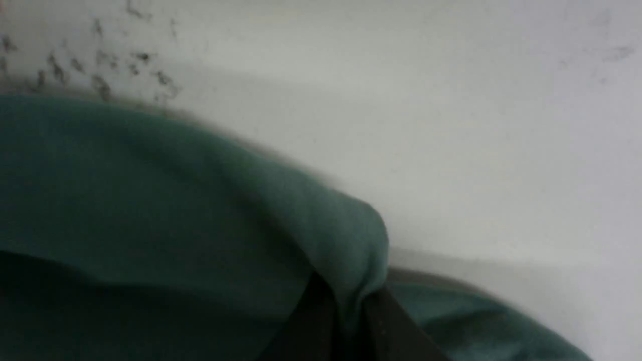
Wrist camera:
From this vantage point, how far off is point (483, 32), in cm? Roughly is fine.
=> around 11cm
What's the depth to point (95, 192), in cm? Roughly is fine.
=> around 13cm
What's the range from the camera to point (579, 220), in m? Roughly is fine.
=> around 0.12m
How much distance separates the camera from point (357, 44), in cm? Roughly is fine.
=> around 11cm
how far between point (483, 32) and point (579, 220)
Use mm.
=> around 54mm
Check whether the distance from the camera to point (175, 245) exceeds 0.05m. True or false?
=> true
